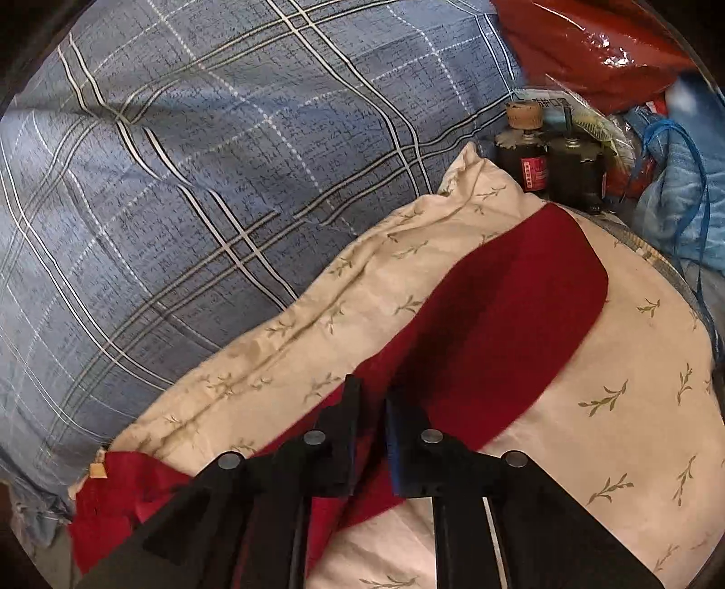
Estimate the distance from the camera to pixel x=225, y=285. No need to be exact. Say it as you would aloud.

nine inches

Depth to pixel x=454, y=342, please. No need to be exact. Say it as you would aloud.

six inches

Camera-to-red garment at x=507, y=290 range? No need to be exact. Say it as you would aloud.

six inches

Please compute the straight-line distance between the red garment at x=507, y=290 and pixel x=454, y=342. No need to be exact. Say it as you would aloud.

two inches

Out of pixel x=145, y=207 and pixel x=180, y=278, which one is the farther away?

pixel x=180, y=278

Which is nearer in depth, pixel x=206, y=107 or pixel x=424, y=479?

pixel x=424, y=479

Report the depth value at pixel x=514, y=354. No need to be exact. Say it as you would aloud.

five inches

